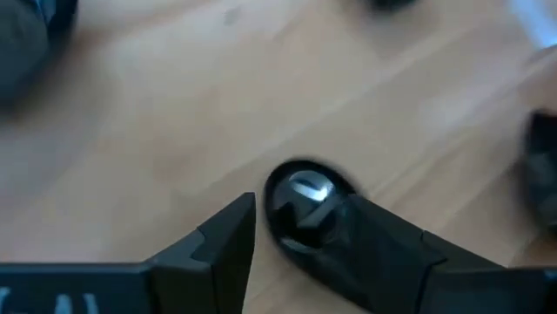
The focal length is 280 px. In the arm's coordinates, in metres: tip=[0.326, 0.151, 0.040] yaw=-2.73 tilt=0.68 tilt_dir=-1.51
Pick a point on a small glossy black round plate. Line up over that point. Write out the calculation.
Small glossy black round plate: at (300, 205)
Going straight down, the gripper lands at: (291, 213)
Gap right in the image ≈ 0.004 m
Gap up in the image ≈ 0.004 m
Image right, in the arm's axes = (cos(yaw), sin(yaw)) = (cos(-2.73), sin(-2.73)) = (-0.916, -0.400)
Image up, in the arm's axes = (-sin(yaw), cos(yaw)) = (0.400, -0.916)
Move = gap right × image right + gap up × image up = 0.004 × (-0.916, -0.400) + 0.004 × (0.400, -0.916) = (-0.002, -0.005) m
Target = tip + move = (0.326, 0.151) + (-0.002, -0.005) = (0.324, 0.146) m
Length of the move = √((-0.002)² + (-0.005)²) = 0.005 m
Lined up to begin with (within 0.02 m)? 0.005 < 0.02, so yes
